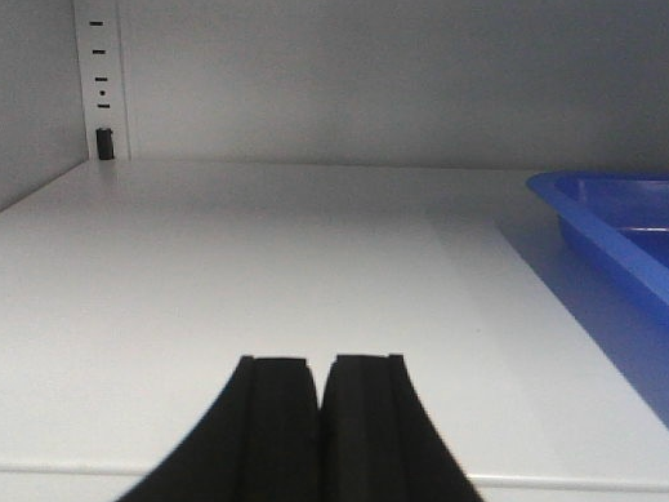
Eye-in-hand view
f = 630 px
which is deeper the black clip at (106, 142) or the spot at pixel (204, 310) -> The black clip at (106, 142) lies farther out.
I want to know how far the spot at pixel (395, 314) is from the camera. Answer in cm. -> The depth is 26.2 centimeters.
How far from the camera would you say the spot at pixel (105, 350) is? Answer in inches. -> Depth: 9.0 inches.
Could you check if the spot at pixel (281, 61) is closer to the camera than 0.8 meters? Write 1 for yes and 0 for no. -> 1
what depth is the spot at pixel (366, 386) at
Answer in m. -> About 0.100 meters from the camera.
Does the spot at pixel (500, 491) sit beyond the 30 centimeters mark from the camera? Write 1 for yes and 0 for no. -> 0
